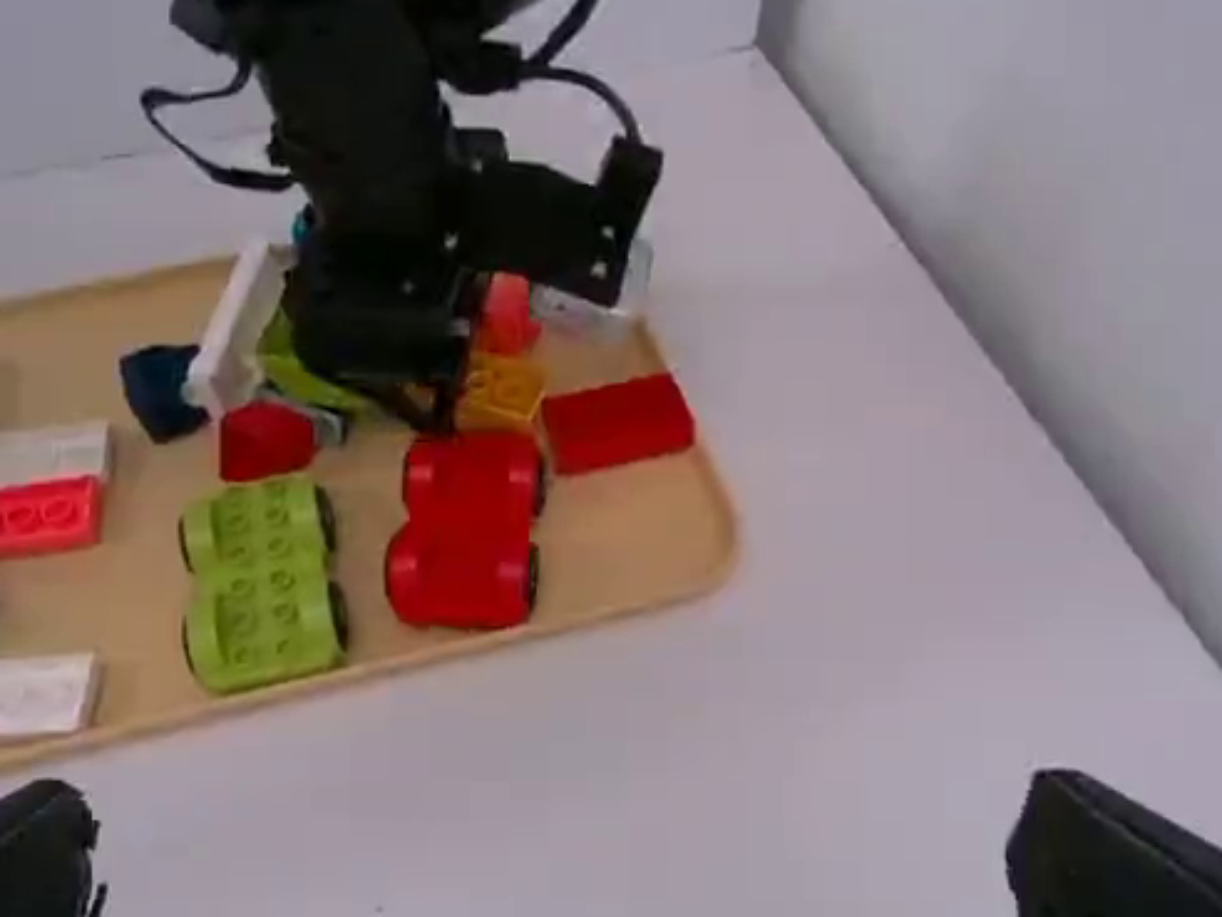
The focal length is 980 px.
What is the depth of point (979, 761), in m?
0.37
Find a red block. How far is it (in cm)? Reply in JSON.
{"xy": [23, 518], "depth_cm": 43.3}
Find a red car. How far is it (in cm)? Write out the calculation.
Location: (468, 565)
Edges: (403, 525), (532, 533)
Size in the image = √((532 − 403)² + (533 − 525)²) = 129 px
True size ≈ 5.4 cm
Distance = focal length × true size / size in the image = 980 × 5.4 / 129 = 41.0 cm
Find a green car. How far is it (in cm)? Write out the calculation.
Location: (264, 587)
Edges: (190, 592), (331, 576)
Size in the image = √((331 − 190)² + (592 − 576)²) = 142 px
True size ≈ 5.7 cm
Distance = focal length × true size / size in the image = 980 × 5.7 / 142 = 39.3 cm
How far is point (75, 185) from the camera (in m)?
0.60
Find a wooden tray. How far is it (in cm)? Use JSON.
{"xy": [612, 540], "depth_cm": 43.3}
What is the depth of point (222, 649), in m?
0.38
